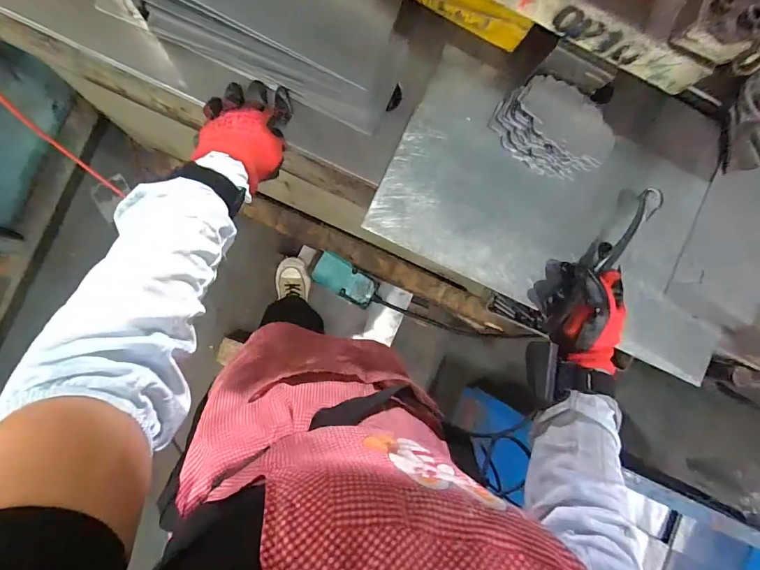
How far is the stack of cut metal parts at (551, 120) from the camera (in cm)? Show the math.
Endpoints: (508, 95), (600, 165)
True span ≈ 14.4 cm
Span in the image = √((600 - 508)² + (165 - 95)²) = 116 px
Focal length ≈ 400 px
Distance = focal length · true span / span in the image = 400 · 14.4 / 116 = 49.7 cm
